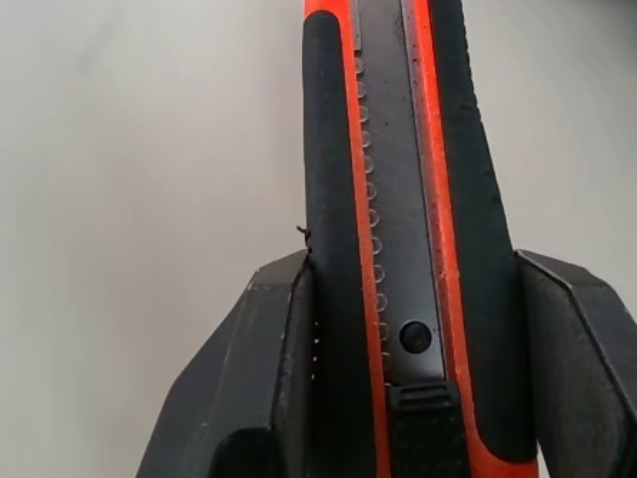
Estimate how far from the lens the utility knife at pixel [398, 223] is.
3.6 inches from the camera.
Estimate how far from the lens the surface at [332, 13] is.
4.0 inches from the camera.
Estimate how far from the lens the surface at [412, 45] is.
3.9 inches from the camera.
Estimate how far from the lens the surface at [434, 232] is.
3.5 inches from the camera.
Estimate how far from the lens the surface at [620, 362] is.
2.4 inches from the camera.
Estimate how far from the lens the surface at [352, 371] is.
3.2 inches from the camera.
